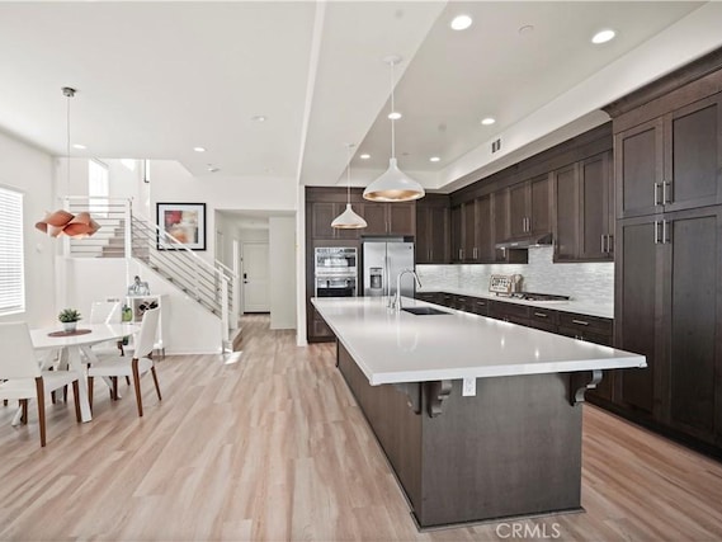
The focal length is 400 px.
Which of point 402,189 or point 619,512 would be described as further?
point 402,189

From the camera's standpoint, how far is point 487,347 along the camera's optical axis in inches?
78.4

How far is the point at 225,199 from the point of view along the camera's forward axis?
670 cm

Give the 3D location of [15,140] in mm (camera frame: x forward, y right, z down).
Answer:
(4496, -4062, -1538)

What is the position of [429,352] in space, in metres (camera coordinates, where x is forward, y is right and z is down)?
(1.89, 0.32, 0.38)

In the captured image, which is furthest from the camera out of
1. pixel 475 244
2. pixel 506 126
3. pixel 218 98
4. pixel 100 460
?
pixel 475 244

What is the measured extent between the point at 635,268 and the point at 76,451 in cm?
424

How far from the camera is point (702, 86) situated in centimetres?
258

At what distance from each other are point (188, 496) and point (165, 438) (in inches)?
35.3

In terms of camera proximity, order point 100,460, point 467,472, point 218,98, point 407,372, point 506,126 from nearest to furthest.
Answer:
point 407,372 → point 467,472 → point 100,460 → point 218,98 → point 506,126

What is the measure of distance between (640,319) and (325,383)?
2.90 metres

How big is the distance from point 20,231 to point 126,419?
3.08 meters

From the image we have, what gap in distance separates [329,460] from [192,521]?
0.91 meters

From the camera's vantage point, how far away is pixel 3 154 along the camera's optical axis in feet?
14.1

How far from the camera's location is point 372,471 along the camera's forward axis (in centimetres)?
243

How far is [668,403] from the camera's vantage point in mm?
2847

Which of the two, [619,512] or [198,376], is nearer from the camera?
[619,512]

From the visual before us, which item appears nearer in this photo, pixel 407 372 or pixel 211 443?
pixel 407 372

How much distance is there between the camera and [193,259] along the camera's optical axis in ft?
21.9

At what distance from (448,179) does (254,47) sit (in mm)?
4198

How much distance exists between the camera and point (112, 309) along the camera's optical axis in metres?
4.25

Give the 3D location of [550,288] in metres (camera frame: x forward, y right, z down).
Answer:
(5.04, 2.34, 0.22)

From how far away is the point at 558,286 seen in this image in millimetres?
4860
